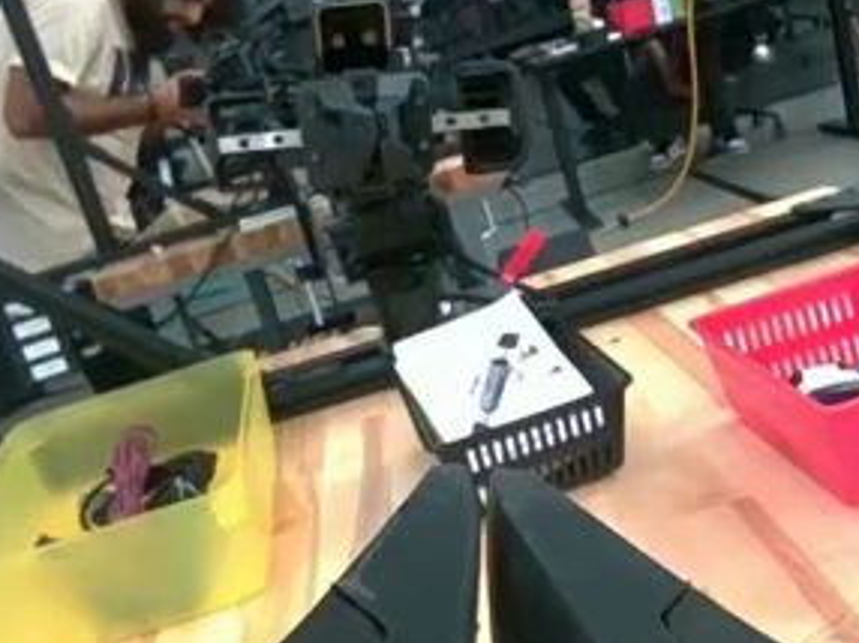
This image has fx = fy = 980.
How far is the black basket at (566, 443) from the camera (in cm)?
49.2
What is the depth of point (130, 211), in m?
1.853
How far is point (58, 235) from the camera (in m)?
1.819
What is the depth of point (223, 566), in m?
0.500
